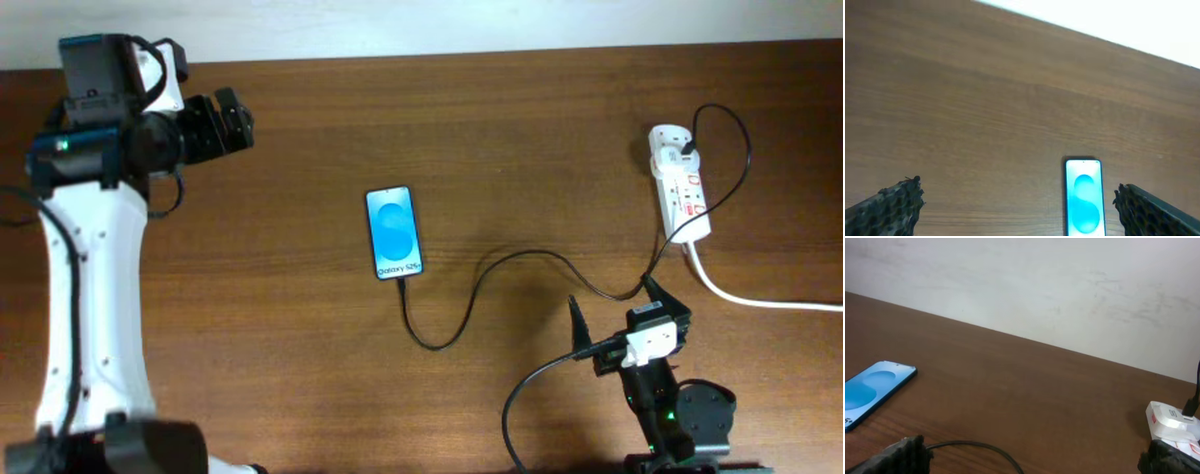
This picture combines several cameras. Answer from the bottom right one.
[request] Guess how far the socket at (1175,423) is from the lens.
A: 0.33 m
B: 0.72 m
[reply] A
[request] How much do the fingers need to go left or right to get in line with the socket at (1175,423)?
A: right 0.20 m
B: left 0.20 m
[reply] A
